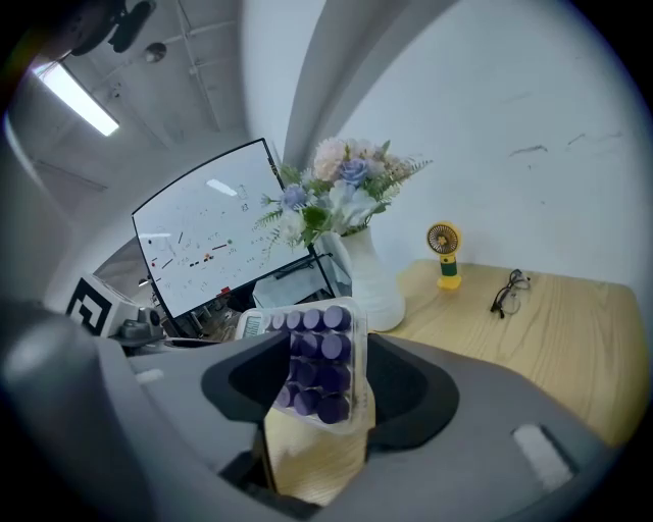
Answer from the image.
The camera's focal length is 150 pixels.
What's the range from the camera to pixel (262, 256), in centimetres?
91.8 cm.
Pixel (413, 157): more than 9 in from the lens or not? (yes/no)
Yes.
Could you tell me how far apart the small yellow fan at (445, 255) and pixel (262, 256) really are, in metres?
0.920 m.
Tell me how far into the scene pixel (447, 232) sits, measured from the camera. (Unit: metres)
0.267 m.
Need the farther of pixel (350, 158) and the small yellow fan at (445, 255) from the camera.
The small yellow fan at (445, 255).
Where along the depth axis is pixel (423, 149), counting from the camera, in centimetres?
30.4 cm.
